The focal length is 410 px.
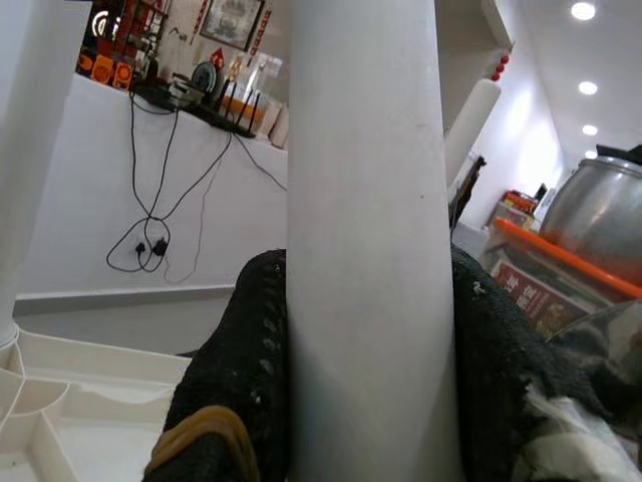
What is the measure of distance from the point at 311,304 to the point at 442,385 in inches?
1.00

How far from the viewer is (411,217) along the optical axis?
0.069 metres

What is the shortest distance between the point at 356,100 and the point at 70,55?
32.2cm

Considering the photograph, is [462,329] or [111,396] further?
[111,396]

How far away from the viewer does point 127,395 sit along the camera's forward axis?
380 mm

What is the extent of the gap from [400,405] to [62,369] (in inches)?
15.43

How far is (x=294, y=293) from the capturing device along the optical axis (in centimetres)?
7.1

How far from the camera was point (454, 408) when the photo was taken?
0.216 feet

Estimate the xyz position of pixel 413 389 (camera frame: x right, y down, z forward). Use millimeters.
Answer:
(15, 25, 64)

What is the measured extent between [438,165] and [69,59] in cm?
33.4

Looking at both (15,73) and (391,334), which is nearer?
(391,334)

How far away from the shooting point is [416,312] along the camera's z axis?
66 mm

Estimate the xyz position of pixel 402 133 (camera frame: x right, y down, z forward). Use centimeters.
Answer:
(1.5, -1.8, 7.1)

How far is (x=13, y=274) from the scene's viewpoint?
34.8 centimetres

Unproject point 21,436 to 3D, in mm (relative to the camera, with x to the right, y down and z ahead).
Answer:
(-222, 149, 296)

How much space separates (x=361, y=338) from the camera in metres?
0.064

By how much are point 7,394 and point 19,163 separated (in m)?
0.187

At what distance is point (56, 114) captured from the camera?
1.031ft

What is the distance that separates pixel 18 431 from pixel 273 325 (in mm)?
344

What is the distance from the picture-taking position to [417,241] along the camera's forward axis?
0.224 feet

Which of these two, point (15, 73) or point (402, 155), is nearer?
point (402, 155)
